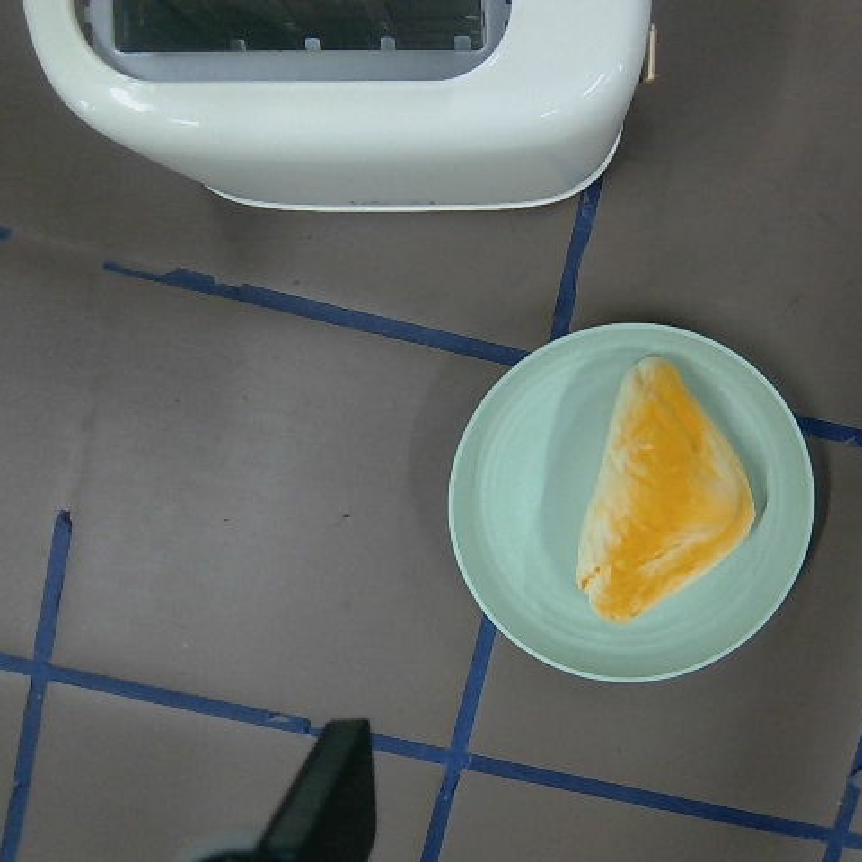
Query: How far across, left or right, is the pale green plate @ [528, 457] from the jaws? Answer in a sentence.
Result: The side-to-side move that centers the gripper on the pale green plate is 1.2 inches left.
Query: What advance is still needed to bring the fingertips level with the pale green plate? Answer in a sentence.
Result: Counting only the direction the gripper points, the pale green plate is ahead of the jaw tips by 12.0 inches.
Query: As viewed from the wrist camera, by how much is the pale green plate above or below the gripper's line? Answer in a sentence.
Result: In the wrist camera image, the vertical offset of the pale green plate from the gripper's pointing line is 0.4 inches up.
